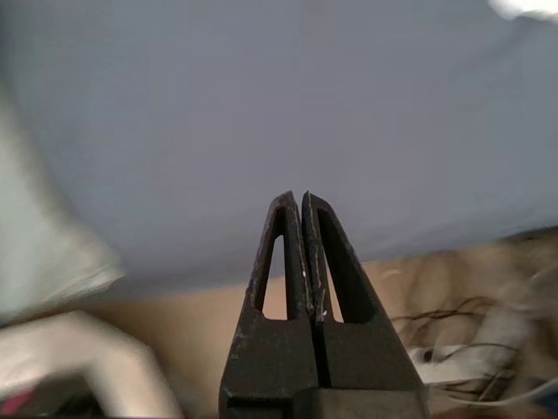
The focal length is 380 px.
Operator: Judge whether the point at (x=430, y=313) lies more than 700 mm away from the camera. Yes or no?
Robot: Yes.
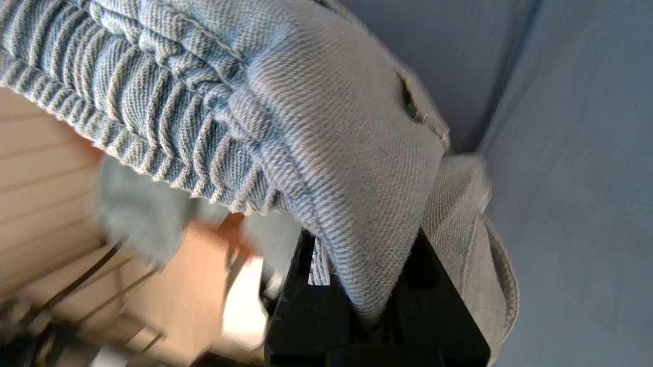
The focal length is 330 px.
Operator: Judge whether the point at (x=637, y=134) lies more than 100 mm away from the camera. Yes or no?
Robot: Yes.
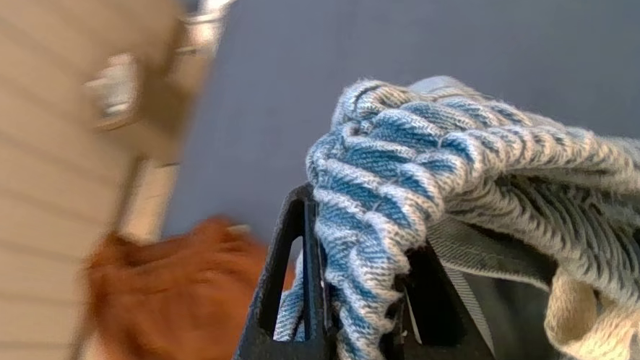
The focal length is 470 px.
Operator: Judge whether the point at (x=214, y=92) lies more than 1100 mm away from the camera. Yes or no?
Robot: No.
